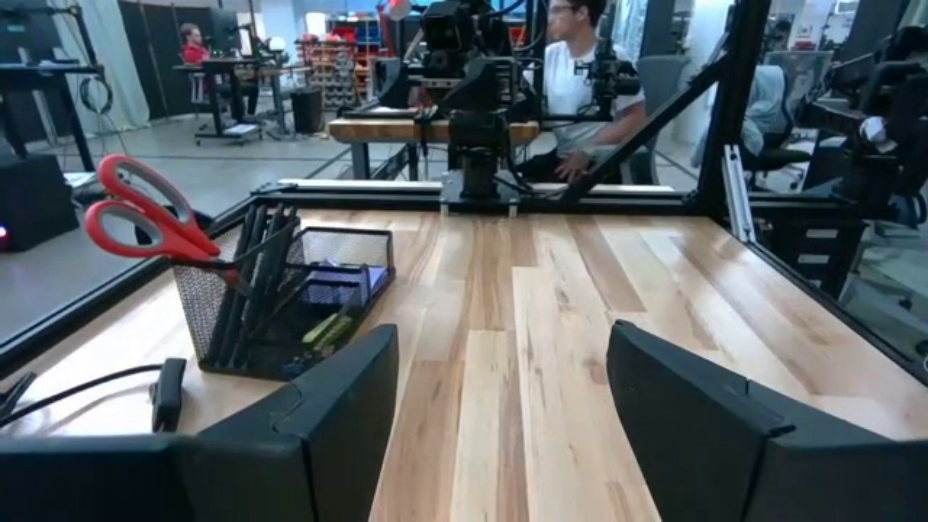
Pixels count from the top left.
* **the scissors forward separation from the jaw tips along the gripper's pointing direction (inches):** 9
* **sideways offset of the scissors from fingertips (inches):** 8 left
